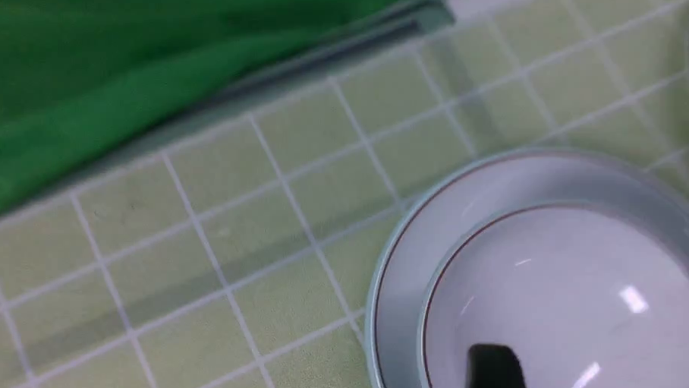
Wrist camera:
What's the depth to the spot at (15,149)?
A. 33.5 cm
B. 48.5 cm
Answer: A. 33.5 cm
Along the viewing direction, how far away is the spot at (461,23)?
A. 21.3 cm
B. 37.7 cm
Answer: B. 37.7 cm
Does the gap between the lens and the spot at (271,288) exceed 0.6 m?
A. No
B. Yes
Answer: A. No
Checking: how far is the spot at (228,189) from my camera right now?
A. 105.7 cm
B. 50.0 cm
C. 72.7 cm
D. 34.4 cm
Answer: D. 34.4 cm
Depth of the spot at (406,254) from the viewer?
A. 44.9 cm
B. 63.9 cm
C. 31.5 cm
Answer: C. 31.5 cm
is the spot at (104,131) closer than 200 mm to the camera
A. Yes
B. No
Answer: B. No
